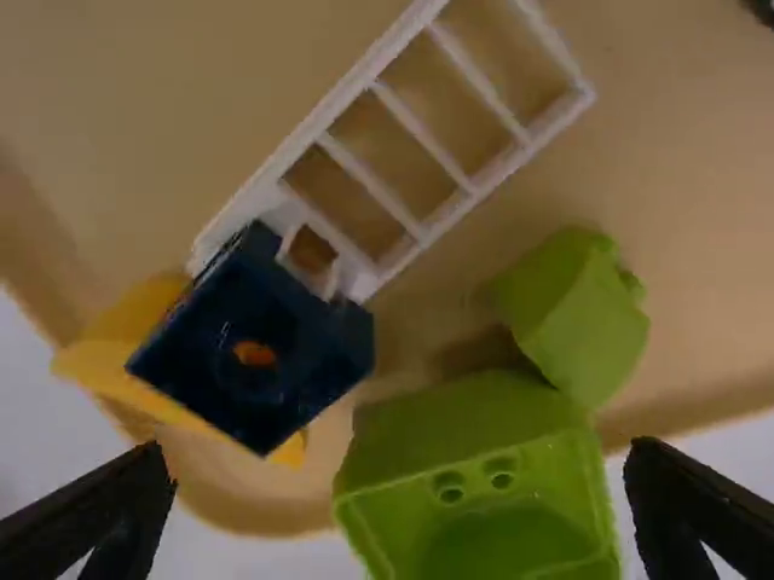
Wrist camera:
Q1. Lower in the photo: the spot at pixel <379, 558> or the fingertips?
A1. the spot at pixel <379, 558>

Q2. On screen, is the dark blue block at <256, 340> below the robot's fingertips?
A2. no

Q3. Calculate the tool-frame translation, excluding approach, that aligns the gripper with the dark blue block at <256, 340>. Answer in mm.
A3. left 27 mm, up 25 mm

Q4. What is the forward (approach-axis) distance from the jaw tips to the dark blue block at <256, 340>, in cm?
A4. 0.7 cm

